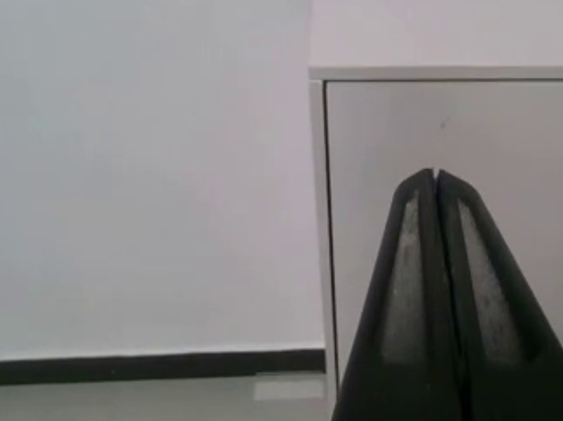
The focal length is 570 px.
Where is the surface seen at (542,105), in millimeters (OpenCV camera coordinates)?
(174, -71, 360)

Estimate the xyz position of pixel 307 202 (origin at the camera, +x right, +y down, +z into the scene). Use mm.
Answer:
(37, -10, 774)

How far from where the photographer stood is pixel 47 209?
81.5cm

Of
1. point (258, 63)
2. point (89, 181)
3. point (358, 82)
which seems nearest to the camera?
point (358, 82)

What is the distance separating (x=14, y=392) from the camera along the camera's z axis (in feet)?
3.515

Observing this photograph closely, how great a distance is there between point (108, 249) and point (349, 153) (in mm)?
551

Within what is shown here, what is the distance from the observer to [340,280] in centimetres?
47.9

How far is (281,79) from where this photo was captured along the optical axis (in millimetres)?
662

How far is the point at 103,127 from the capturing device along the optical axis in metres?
0.725

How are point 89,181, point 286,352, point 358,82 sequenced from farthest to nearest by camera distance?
1. point 286,352
2. point 89,181
3. point 358,82

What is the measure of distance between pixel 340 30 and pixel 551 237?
234mm

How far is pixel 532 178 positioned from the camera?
0.400 m

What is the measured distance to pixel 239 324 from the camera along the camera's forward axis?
0.953 m

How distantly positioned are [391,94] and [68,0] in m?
0.411

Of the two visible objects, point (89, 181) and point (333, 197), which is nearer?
point (333, 197)

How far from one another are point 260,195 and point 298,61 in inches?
7.88

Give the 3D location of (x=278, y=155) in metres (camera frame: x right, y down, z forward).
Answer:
(-0.002, -0.068, 0.730)

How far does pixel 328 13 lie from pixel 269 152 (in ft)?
1.055

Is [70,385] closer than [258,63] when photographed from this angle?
No

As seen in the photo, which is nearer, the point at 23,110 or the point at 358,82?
the point at 358,82

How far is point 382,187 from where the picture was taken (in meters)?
0.412

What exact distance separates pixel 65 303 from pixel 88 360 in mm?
135

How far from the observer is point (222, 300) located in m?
0.915
